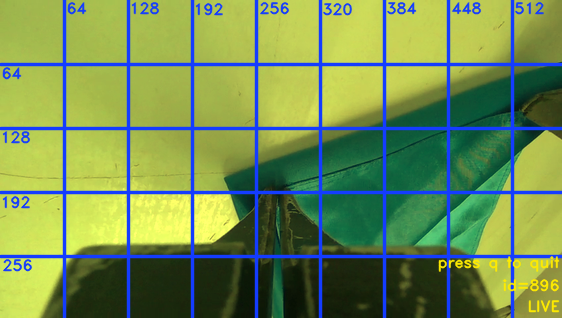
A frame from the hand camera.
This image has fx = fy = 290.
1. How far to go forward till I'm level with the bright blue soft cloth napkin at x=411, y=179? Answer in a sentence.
The bright blue soft cloth napkin at x=411, y=179 is 2.8 cm ahead.
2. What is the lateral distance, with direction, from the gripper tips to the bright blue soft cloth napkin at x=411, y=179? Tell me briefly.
Approximately 8.7 cm right.
